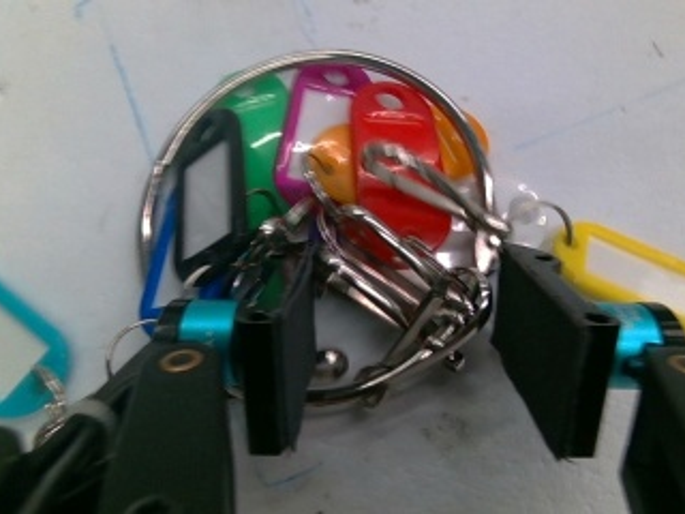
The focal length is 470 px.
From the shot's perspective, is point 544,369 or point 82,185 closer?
point 544,369

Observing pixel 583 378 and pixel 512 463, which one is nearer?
pixel 583 378

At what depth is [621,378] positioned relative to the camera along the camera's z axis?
68 mm

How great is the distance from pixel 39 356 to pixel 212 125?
0.068 meters

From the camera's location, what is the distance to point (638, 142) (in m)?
0.121

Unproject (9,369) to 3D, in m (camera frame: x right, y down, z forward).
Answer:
(-0.078, 0.026, 0.111)

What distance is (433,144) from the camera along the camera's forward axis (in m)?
0.109

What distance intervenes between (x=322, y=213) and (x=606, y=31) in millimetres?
102

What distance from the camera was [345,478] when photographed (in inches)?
3.97

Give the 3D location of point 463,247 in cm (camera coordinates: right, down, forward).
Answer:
(2.8, -0.2, 10.5)

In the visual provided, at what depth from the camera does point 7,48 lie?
13.8cm

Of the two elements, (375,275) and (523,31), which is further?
(523,31)

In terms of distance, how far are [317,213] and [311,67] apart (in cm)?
4.4

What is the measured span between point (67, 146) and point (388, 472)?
0.384 ft

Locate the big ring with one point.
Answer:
[317, 228]

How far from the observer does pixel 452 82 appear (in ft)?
0.422

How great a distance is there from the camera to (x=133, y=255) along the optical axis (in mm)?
118

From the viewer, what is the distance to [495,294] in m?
0.102
